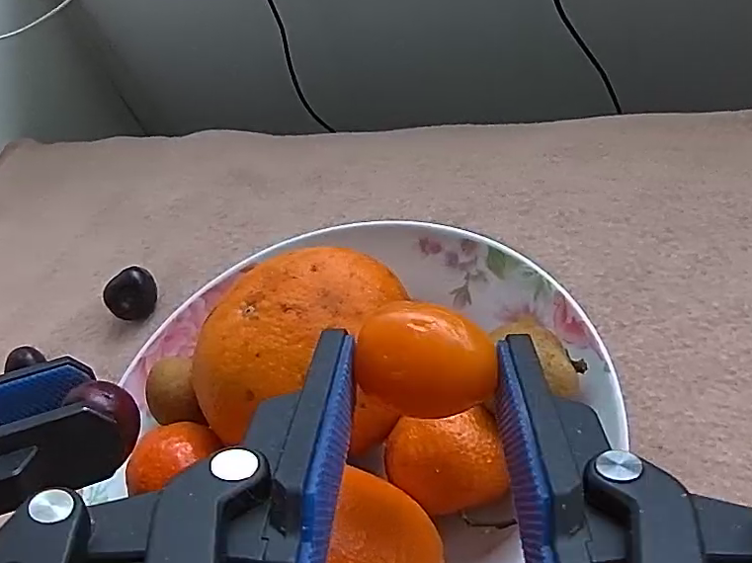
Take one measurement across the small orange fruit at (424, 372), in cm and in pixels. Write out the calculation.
Physical size ≈ 2.2 cm
Opposite edges: (418, 416), (434, 304)
Size in the image = √((434 − 418)² + (416 − 304)²) = 113 px
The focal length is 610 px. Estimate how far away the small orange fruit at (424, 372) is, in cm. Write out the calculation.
Distance = focal length × physical size / size in the image = 610 × 2.2 / 113 = 11.9 cm
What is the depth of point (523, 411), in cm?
9.6
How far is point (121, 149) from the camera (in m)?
0.405
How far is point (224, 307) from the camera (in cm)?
17.7
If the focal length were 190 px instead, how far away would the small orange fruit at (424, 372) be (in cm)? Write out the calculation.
Distance = focal length × physical size / size in the image = 190 × 2.2 / 113 = 3.7 cm
